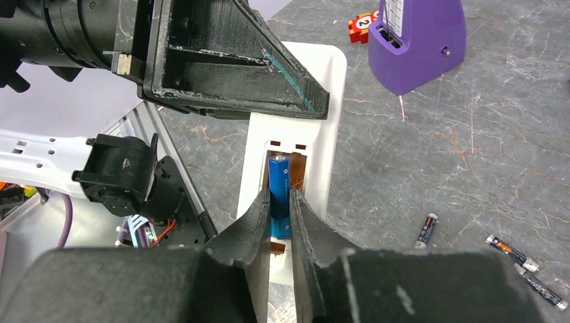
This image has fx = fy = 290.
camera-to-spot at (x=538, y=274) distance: 26 centimeters
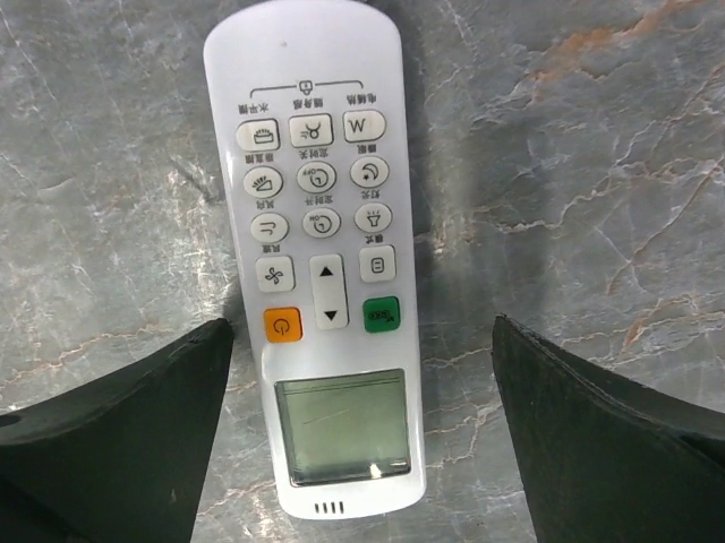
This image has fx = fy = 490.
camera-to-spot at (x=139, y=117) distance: 14 centimeters
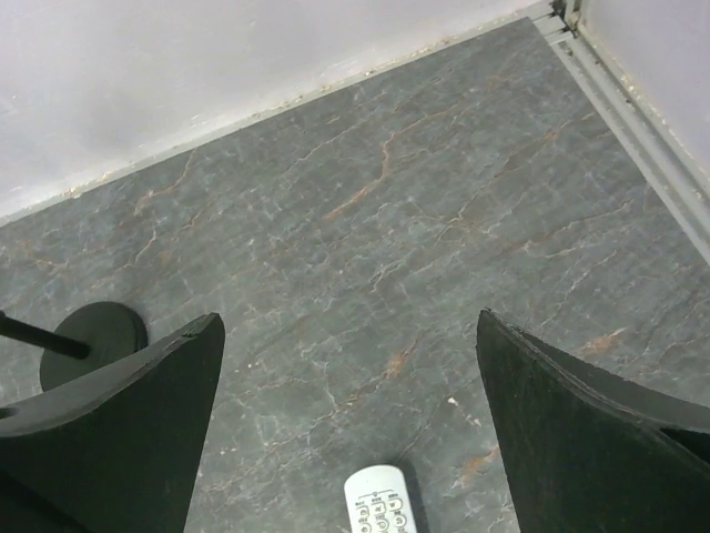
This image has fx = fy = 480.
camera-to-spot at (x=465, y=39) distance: 56 centimeters
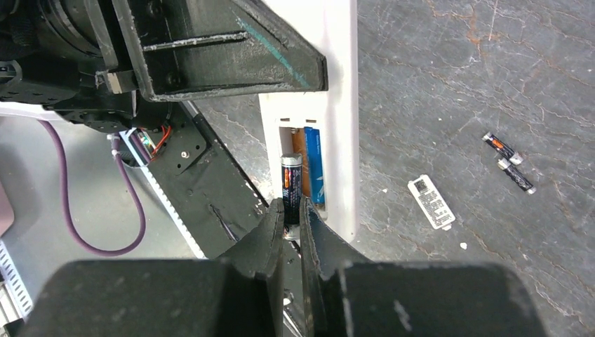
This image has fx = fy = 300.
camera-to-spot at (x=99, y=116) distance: 32 centimeters
